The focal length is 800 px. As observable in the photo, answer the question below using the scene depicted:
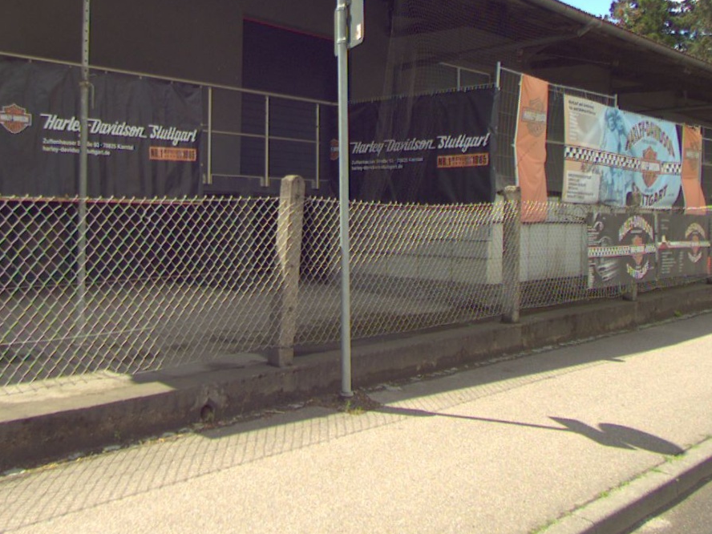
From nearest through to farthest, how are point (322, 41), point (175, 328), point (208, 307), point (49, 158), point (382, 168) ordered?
1. point (175, 328)
2. point (49, 158)
3. point (208, 307)
4. point (382, 168)
5. point (322, 41)

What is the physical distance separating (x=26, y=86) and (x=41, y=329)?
2.45 metres

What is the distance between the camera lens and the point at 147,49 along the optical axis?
10626mm

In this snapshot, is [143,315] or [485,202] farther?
[485,202]

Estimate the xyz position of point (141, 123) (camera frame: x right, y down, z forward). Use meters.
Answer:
(-2.40, -1.55, 8.61)

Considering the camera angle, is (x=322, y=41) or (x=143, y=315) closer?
(x=143, y=315)

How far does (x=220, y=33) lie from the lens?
38.2 feet

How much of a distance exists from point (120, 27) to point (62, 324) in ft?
16.0

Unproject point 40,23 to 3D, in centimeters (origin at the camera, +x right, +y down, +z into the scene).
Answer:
(-393, -292, 931)

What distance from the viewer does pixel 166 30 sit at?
10851mm

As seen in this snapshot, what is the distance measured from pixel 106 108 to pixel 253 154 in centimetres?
462

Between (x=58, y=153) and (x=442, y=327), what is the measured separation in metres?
4.22

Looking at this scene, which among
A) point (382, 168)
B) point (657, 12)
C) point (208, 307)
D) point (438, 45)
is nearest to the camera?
point (208, 307)

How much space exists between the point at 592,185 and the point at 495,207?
8.34ft

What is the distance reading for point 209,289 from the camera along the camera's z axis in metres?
9.90

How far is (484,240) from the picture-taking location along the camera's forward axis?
9879 millimetres

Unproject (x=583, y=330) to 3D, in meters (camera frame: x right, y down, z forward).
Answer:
(2.34, 0.63, 9.05)

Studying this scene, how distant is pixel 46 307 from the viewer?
26.2 feet

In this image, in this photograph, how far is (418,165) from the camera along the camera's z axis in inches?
406

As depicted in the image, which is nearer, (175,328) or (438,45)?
(175,328)

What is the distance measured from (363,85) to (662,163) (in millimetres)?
4959

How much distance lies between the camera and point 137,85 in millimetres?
8558

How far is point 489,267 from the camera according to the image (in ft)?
32.3
